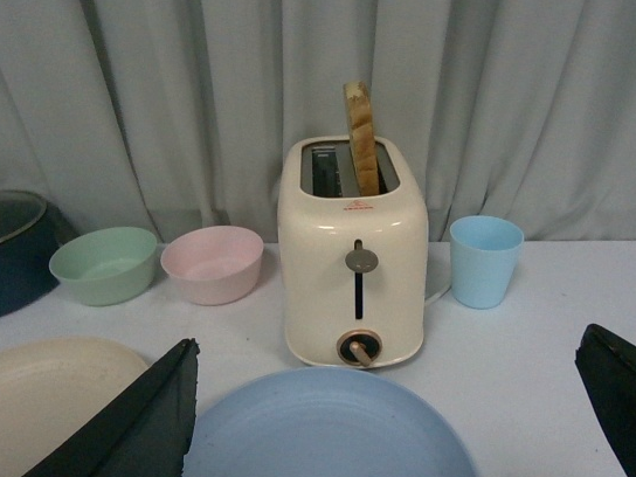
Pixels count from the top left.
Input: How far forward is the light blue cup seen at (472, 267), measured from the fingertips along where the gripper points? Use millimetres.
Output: 325
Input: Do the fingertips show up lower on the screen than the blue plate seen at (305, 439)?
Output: no
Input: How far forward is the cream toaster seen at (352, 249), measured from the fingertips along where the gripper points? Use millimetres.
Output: 230
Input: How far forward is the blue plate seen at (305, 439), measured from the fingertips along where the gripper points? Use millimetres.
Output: 161
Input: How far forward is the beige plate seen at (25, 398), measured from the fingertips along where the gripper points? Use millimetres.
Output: 205
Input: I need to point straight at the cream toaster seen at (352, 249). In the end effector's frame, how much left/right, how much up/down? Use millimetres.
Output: 7 right / 118 down
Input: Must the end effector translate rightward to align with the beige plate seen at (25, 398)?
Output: no
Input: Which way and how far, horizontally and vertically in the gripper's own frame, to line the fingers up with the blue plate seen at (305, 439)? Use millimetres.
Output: 29 left / 252 down
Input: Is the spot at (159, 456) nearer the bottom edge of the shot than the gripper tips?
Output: yes
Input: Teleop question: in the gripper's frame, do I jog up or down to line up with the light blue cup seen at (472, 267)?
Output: down
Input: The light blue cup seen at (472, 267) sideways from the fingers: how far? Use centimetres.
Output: 13.7 right
